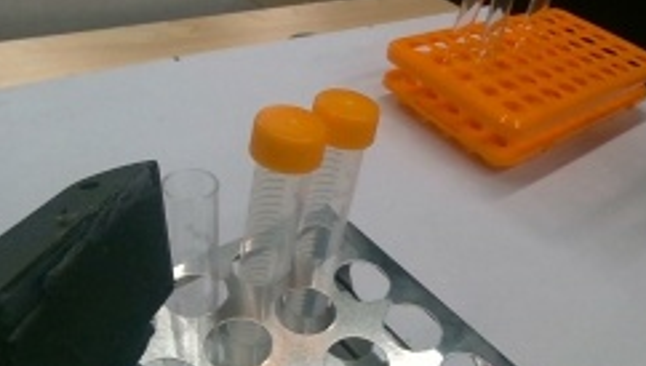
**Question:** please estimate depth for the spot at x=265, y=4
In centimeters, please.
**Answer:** I'd say 222.2 centimeters.

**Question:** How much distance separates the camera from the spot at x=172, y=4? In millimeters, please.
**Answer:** Somewhere near 2145 millimeters.

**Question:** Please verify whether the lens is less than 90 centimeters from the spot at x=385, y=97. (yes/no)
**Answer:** yes

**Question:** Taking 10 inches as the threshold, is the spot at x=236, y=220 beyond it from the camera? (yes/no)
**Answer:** yes

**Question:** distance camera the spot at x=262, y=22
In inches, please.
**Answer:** I'd estimate 22.6 inches.

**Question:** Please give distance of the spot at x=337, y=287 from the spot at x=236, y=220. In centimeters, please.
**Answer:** Just about 13.6 centimeters.

